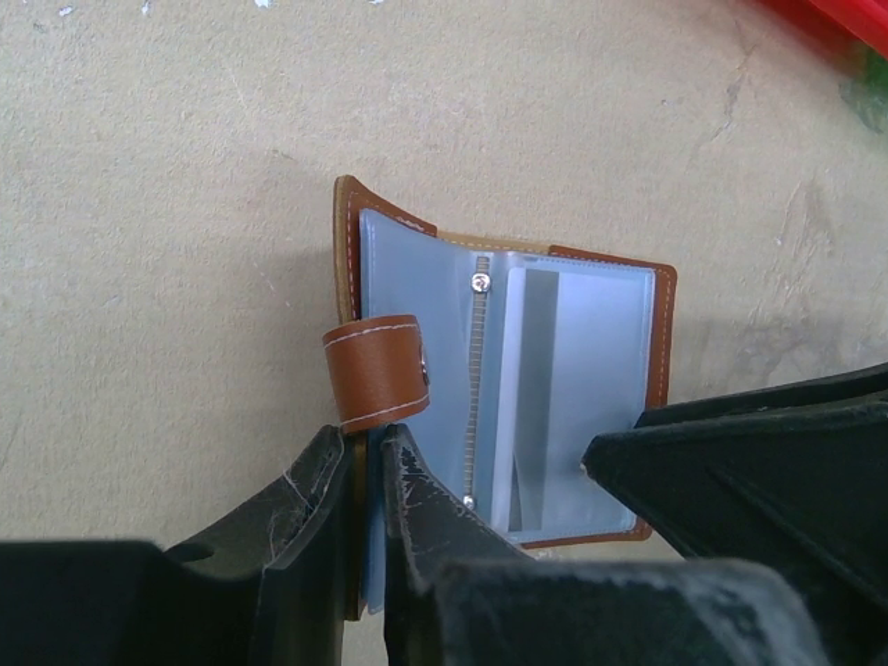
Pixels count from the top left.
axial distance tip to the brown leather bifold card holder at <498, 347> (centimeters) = 4.4
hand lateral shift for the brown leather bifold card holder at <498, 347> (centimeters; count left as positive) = -3.9
